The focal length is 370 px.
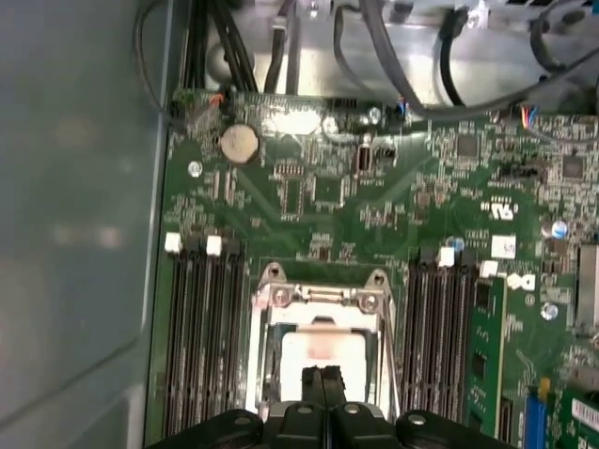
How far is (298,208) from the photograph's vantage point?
0.658ft

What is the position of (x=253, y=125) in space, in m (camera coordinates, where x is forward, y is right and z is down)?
(0.203, -0.025, -0.054)

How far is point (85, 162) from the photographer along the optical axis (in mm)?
131

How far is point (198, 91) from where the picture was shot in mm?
204

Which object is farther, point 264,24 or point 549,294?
point 264,24

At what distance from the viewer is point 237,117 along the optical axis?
0.665 ft

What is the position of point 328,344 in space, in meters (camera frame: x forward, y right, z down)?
(0.188, 0.015, 0.061)

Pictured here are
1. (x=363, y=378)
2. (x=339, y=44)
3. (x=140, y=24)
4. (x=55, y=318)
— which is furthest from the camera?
(x=339, y=44)

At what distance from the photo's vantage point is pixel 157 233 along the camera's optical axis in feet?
0.652

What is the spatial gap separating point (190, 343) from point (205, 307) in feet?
0.066

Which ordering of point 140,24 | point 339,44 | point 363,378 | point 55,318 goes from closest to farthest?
1. point 55,318
2. point 140,24
3. point 363,378
4. point 339,44

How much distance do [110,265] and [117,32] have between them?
94 mm

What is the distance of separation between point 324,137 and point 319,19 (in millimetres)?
75

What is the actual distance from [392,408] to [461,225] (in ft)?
0.339

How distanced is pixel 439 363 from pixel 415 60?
0.170 meters

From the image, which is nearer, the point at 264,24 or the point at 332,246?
the point at 332,246

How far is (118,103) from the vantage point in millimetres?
152

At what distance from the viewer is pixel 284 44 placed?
0.719ft

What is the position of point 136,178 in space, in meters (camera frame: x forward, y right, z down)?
(0.175, -0.076, -0.021)

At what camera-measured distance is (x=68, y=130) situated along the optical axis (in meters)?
0.119

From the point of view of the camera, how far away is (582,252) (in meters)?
0.197

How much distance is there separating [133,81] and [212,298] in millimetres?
110

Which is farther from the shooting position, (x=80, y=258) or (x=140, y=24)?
(x=140, y=24)
